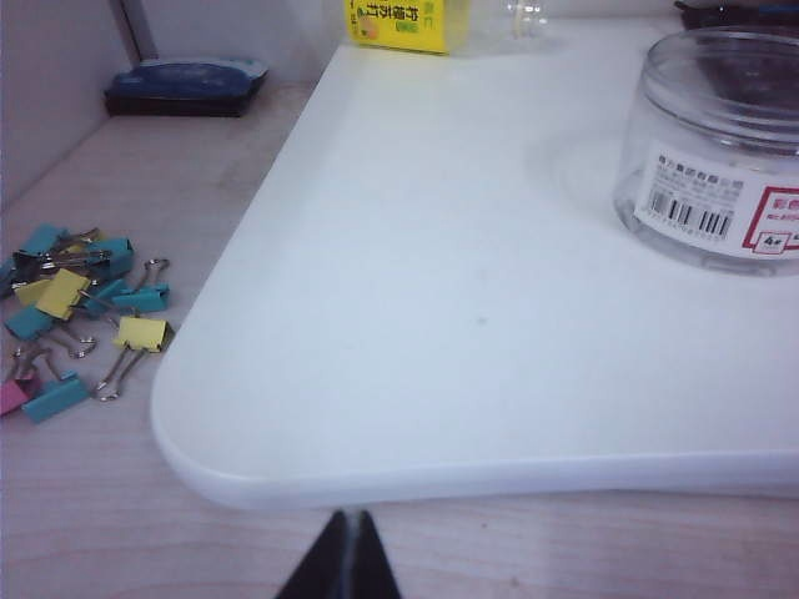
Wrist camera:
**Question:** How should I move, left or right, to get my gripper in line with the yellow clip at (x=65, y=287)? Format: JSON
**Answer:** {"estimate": "left"}

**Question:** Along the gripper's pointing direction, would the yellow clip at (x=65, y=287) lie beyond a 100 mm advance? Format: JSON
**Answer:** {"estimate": true}

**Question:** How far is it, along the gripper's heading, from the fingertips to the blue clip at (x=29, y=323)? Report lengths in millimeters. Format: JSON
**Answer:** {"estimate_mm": 185}

